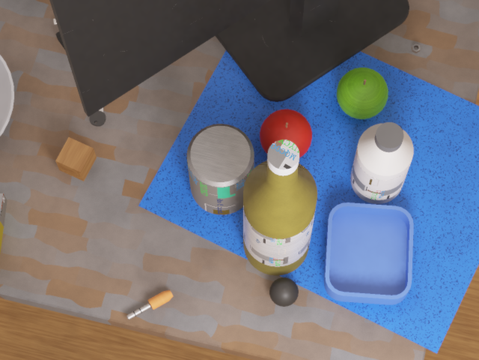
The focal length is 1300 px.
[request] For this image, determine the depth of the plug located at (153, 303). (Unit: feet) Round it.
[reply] 5
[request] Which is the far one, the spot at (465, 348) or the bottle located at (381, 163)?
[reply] spot at (465, 348)
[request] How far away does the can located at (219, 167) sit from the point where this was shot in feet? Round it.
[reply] 5
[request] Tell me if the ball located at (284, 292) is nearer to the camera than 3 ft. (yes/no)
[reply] No
